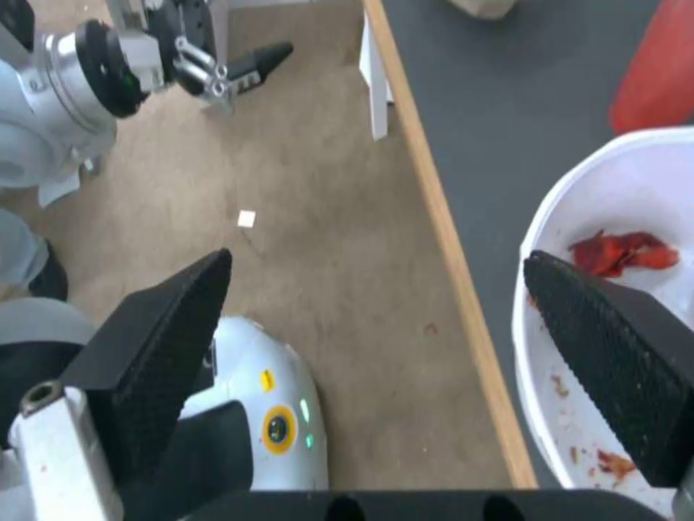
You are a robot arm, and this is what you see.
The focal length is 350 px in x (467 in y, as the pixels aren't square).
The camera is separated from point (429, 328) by 1105 millimeters.
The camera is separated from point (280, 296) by 1216 millimeters.
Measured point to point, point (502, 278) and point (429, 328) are 797 millimeters apart.
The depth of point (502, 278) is 330 millimeters.
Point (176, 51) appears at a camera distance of 321 millimeters.
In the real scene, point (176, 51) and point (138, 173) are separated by 1347 millimeters, point to point.
